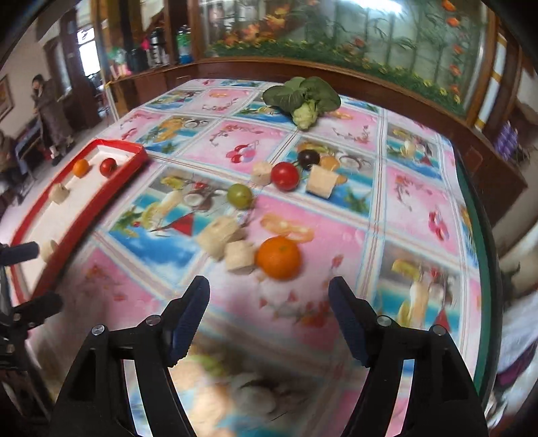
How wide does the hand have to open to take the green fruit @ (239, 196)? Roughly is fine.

3 centimeters

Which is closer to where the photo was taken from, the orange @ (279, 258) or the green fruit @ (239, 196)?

The orange

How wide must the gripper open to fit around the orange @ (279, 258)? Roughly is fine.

4 centimeters

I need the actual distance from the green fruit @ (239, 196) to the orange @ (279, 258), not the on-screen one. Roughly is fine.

8 centimeters

